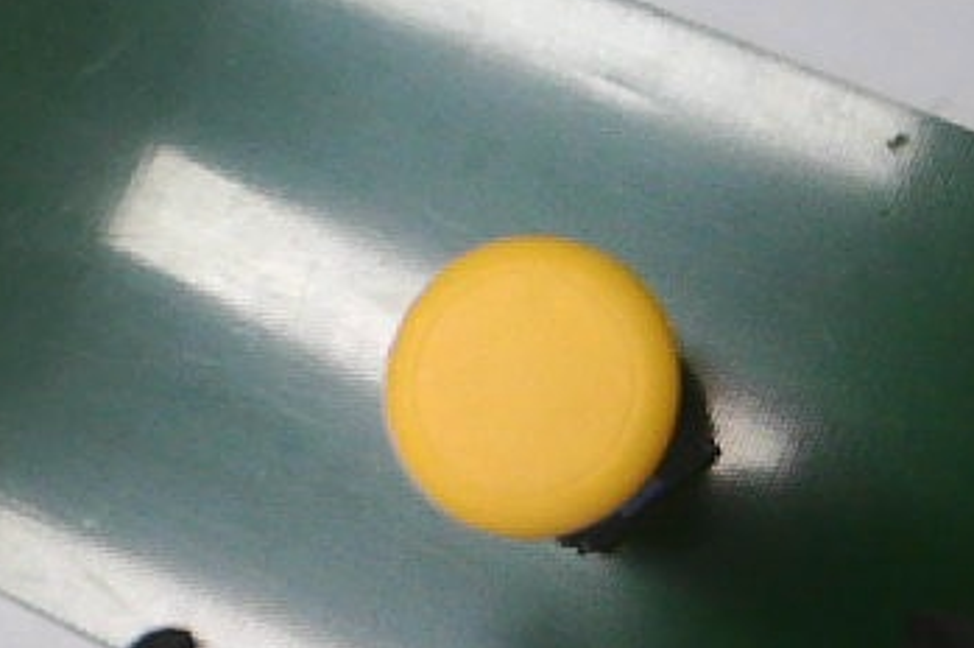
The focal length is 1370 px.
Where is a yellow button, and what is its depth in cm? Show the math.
Position in the image: (534, 364)
Opposite edges: (486, 530), (582, 243)
Size in pixels = √((582 − 486)² + (530 − 243)²) = 303 px
Real size ≈ 3.6 cm
Depth = focal length × real size ÷ size in pixels = 1370 × 3.6 ÷ 303 = 16.3 cm
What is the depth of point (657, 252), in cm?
24.4
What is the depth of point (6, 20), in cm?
26.8
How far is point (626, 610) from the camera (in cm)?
23.7
